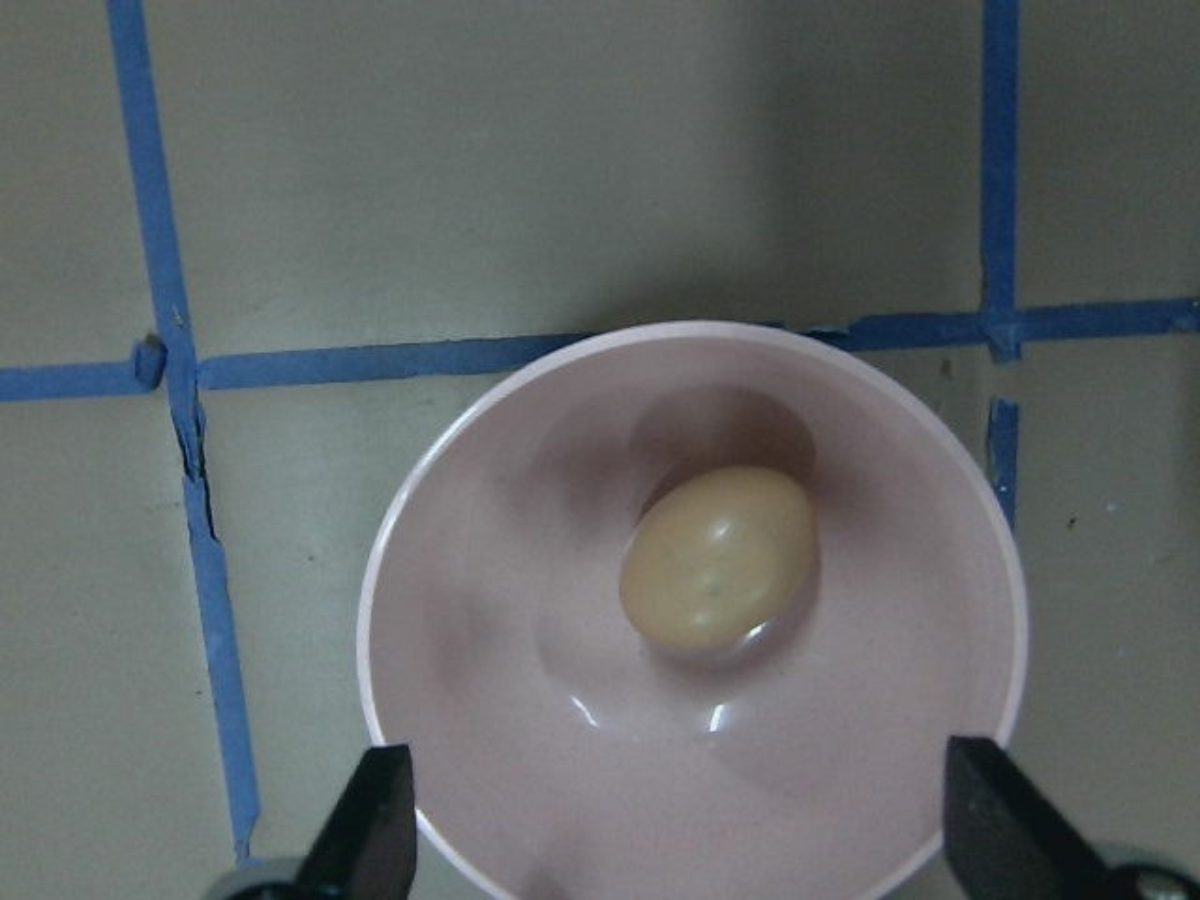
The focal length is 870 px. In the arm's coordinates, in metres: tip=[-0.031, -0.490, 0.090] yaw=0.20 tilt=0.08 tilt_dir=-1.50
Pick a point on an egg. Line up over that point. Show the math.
Egg: at (719, 557)
Going straight down, the gripper lands at: (656, 631)
Gap right in the picture ≈ 0.016 m
Gap up in the picture ≈ 0.020 m
Picture right, in the arm's axes = (cos(yaw), sin(yaw)) = (cos(0.20), sin(0.20)) = (0.980, 0.199)
Picture up, in the arm's axes = (-sin(yaw), cos(yaw)) = (-0.199, 0.980)
Move = gap right × picture right + gap up × picture up = 0.016 × (0.980, 0.199) + 0.020 × (-0.199, 0.980) = (0.012, 0.023) m
New position = tip + move = (-0.031, -0.490) + (0.012, 0.023) = (-0.019, -0.467) m
Distance to move = √(0.012² + 0.023²) = 0.026 m
Lined up before the move (within 0.02 m)? 0.026 ≥ 0.02, so no
